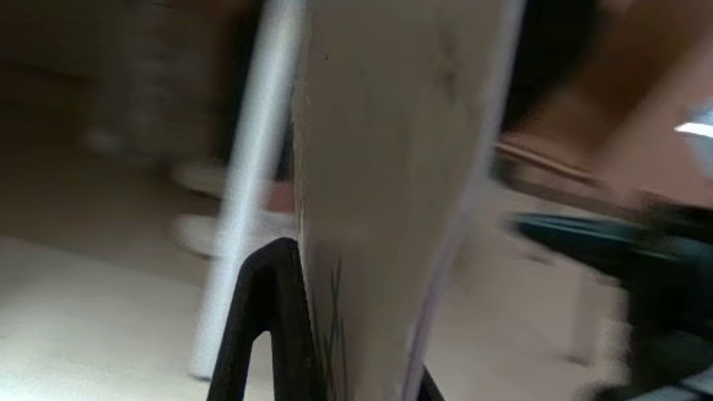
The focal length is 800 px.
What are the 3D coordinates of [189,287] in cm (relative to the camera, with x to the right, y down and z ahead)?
(-34.7, 18.0, 159.7)

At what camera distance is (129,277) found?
157.1 centimetres

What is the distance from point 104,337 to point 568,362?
38.76 inches

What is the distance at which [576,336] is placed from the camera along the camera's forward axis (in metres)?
1.85

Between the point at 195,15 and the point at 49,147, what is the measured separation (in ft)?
1.66

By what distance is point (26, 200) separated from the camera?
1.69 meters

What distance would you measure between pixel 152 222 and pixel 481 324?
76.1 cm

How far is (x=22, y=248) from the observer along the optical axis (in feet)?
5.07

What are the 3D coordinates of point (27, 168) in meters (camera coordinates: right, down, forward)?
(-0.779, -0.079, 1.801)

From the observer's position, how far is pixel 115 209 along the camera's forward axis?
1.76m

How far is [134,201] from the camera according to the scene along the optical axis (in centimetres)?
181.8

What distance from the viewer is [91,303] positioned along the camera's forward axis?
1464 millimetres

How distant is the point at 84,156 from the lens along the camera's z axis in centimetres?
192.6

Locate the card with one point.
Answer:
[404, 155]

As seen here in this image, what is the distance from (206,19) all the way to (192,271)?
1.856 ft
